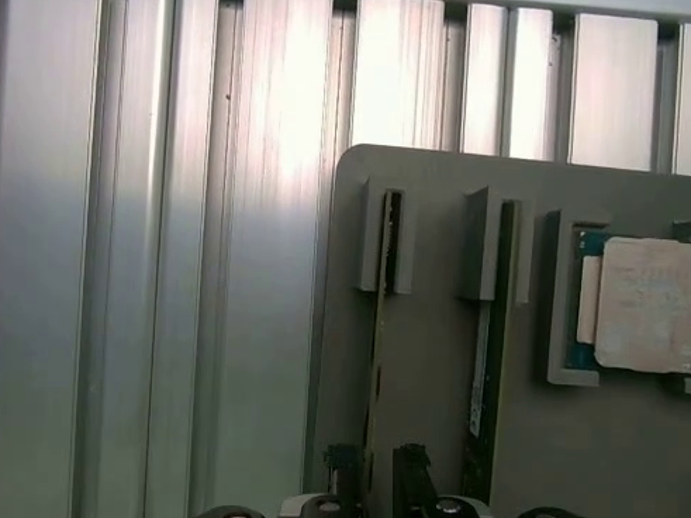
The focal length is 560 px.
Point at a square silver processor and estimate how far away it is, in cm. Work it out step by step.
Position in the image: (655, 290)
Edges: (645, 370), (656, 240)
Size in pixels = sqrt((656 - 645)**2 + (370 - 240)**2) = 130 px
True size ~ 4.3 cm
Depth = focal length * true size / size in pixels = 560 * 4.3 / 130 = 18.5 cm
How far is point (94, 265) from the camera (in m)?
0.19
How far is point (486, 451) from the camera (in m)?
0.17
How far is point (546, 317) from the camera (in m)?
0.18
